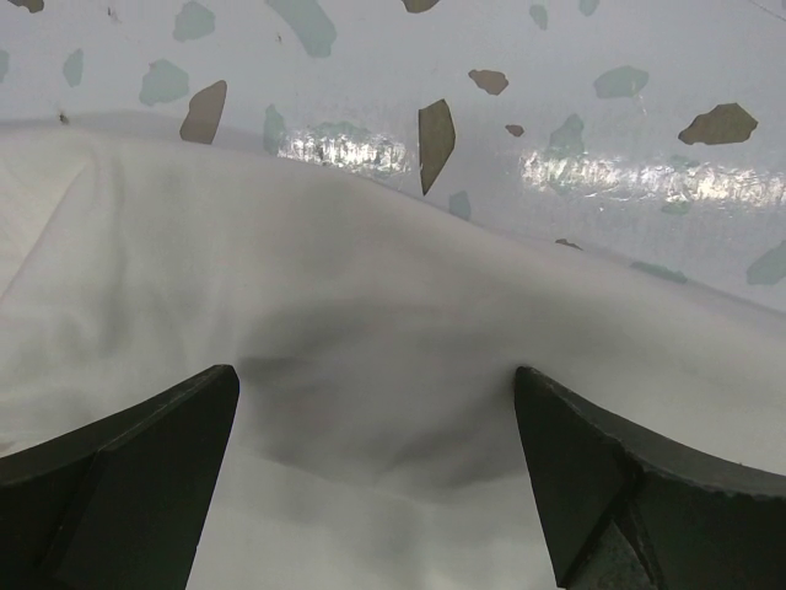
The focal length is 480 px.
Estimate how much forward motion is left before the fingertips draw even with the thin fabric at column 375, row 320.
About 1.4 centimeters.

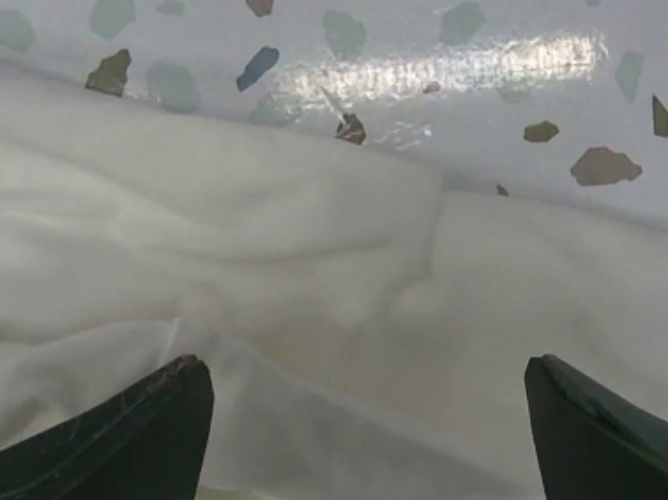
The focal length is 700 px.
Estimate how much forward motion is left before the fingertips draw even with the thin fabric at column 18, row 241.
About 6.7 centimeters.

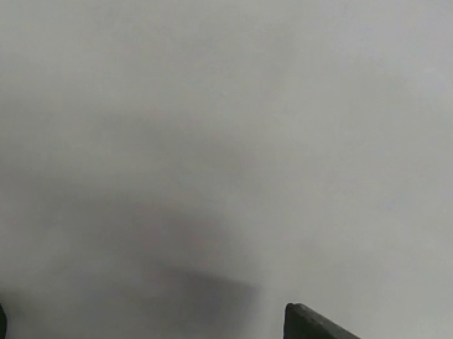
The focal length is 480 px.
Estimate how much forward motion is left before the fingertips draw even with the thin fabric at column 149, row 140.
About 3.7 centimeters.

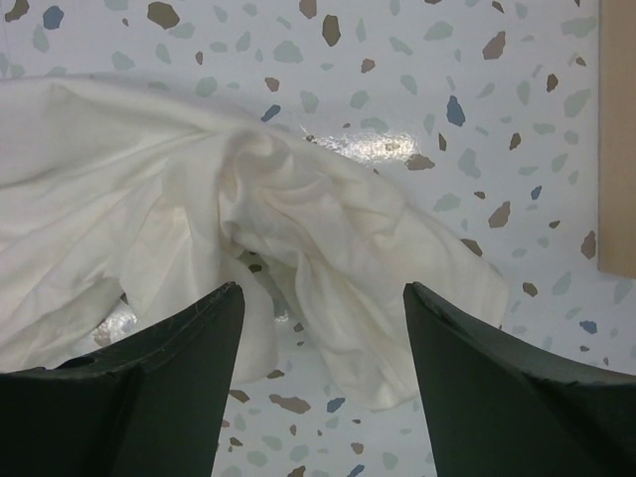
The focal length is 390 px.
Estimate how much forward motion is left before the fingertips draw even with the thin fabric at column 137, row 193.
About 7.0 centimeters.

